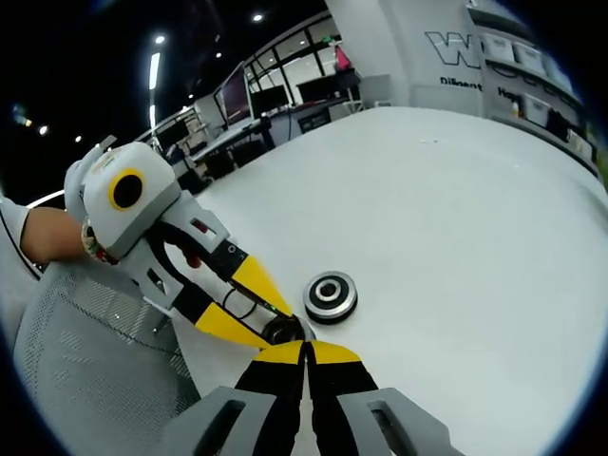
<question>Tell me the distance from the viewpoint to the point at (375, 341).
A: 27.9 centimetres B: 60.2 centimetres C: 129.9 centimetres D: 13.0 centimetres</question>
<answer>D: 13.0 centimetres</answer>
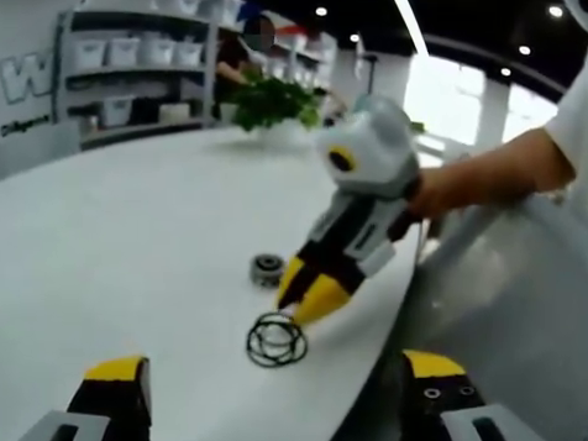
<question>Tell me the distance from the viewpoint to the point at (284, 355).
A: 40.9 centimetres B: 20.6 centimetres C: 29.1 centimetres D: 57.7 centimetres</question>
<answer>B: 20.6 centimetres</answer>
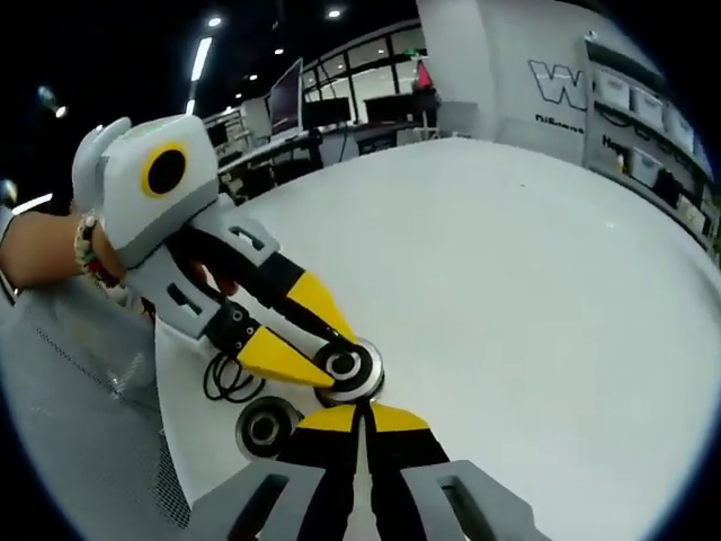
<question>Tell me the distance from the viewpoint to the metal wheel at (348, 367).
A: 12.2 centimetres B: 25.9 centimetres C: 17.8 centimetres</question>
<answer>A: 12.2 centimetres</answer>
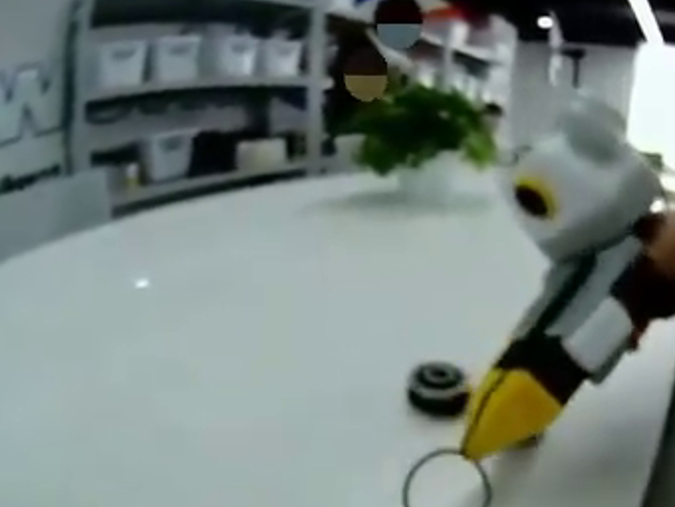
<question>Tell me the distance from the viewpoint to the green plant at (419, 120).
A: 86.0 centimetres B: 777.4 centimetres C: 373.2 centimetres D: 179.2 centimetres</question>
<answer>A: 86.0 centimetres</answer>
